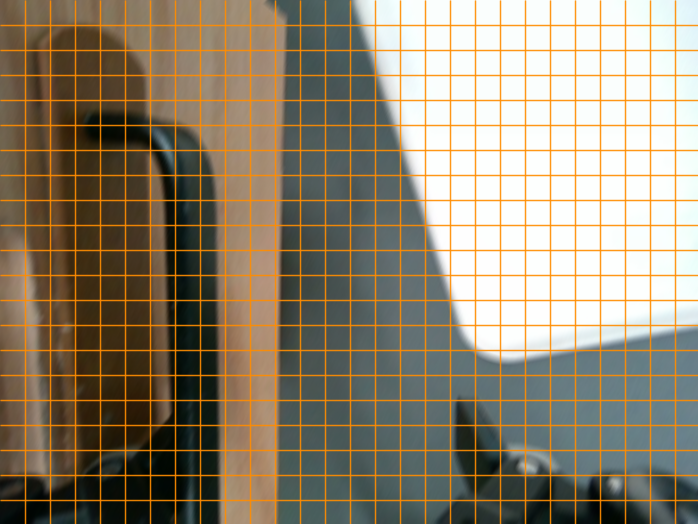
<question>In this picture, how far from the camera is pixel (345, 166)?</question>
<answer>About 14.7 inches</answer>
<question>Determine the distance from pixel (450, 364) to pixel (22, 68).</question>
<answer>About 13.6 inches</answer>
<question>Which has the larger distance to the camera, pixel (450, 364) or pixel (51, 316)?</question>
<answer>Pixel (450, 364)</answer>
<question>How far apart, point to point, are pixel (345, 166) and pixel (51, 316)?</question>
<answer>About 11.4 inches</answer>
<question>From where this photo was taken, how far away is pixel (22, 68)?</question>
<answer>About 4.1 inches</answer>
